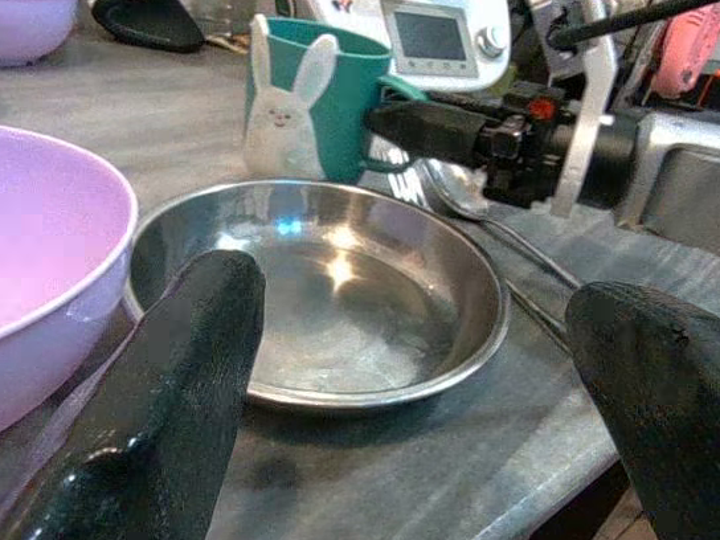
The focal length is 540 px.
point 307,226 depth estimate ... 27.3 cm
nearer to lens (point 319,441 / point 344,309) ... point 319,441
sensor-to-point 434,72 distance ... 57.5 cm
